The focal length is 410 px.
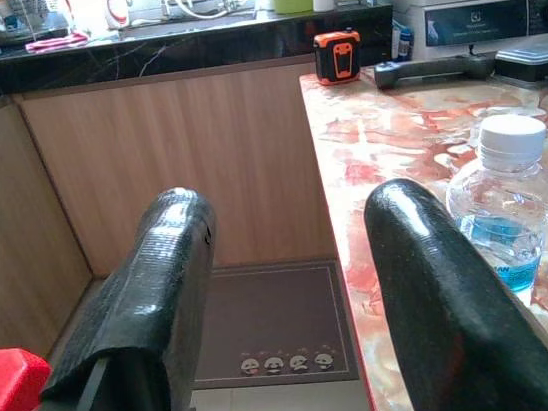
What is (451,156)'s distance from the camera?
46.8 centimetres

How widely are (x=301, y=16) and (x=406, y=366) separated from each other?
3.541 ft

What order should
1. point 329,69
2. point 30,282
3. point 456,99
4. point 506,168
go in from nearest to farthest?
1. point 506,168
2. point 456,99
3. point 329,69
4. point 30,282

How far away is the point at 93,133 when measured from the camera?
3.881 feet

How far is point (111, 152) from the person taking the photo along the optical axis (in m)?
1.21

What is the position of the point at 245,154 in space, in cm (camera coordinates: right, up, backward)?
(-8.6, 15.5, -120.8)

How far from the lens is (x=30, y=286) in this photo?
3.714ft

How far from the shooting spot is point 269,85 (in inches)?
43.56

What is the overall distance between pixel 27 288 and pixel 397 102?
3.577 feet

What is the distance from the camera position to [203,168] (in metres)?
1.23

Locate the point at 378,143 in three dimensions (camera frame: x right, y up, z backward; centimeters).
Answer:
(13.7, 8.2, -52.7)

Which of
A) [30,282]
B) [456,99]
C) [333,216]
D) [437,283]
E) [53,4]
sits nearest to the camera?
[437,283]

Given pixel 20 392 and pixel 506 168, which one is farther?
pixel 20 392

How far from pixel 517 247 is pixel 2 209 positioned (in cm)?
120.1

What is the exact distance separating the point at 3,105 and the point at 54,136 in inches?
6.05

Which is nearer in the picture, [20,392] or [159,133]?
[20,392]

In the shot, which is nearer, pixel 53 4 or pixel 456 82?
pixel 456 82

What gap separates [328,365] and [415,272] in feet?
3.61

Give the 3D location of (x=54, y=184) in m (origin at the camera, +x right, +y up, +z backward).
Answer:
(-0.706, 0.068, -1.270)

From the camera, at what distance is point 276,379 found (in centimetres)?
106.5

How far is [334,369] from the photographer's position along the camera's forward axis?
1074mm

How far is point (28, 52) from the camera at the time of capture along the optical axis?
3.666 ft

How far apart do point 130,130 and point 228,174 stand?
31.9cm
